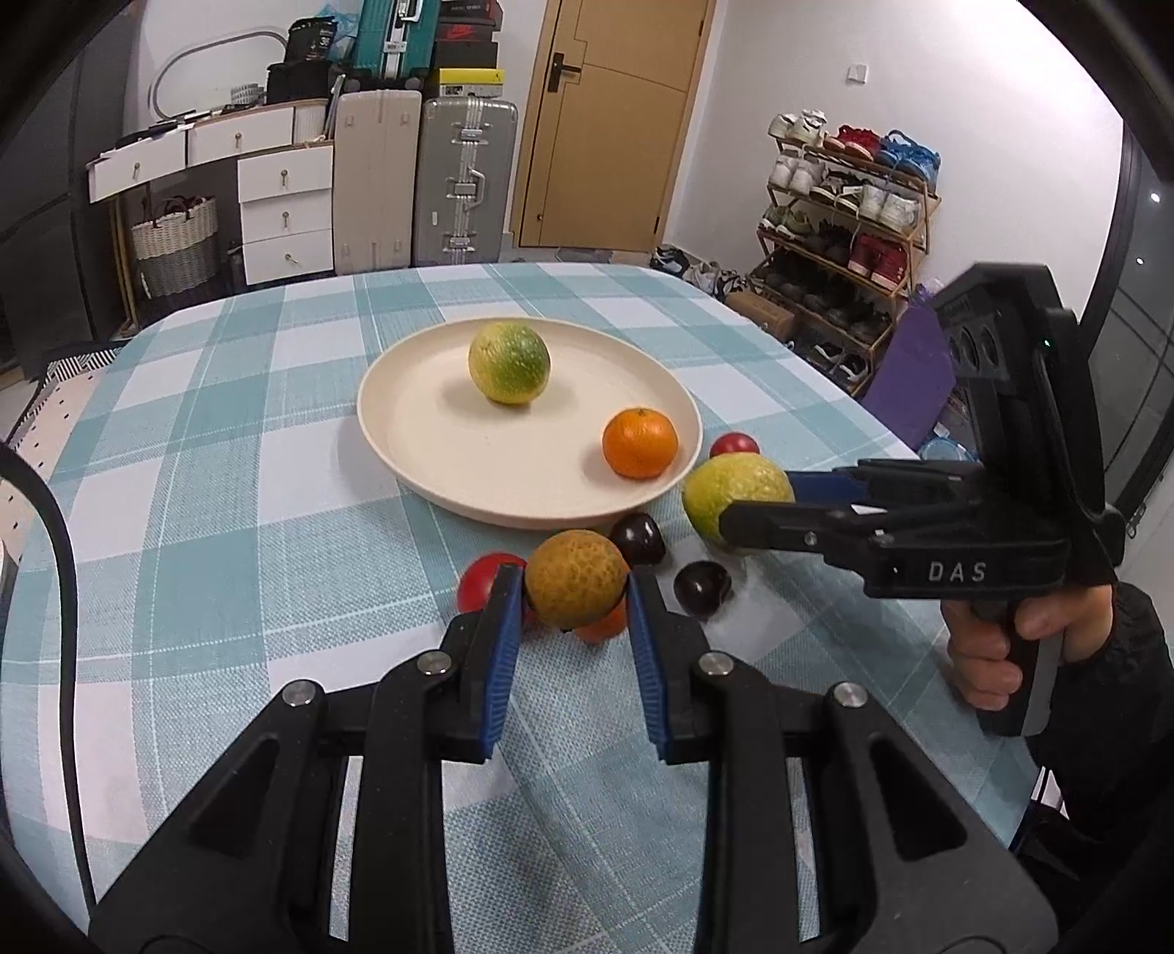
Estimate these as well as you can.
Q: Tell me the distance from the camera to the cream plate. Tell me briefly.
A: The depth at the cream plate is 23.9 centimeters.
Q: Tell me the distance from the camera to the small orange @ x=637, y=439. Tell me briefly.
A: The depth at the small orange @ x=637, y=439 is 22.6 centimeters.
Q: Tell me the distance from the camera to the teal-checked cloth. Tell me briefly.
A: The depth at the teal-checked cloth is 16.6 centimeters.
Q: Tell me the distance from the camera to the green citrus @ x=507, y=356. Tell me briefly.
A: The depth at the green citrus @ x=507, y=356 is 24.5 centimeters.
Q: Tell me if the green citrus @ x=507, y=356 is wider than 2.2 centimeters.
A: yes
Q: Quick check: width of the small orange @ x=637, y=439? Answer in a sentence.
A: To fit around the small orange @ x=637, y=439, the fingers should spread 4.0 centimeters.
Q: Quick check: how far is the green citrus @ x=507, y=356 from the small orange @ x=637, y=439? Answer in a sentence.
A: A straight line from the green citrus @ x=507, y=356 to the small orange @ x=637, y=439 would be 8.6 centimeters long.
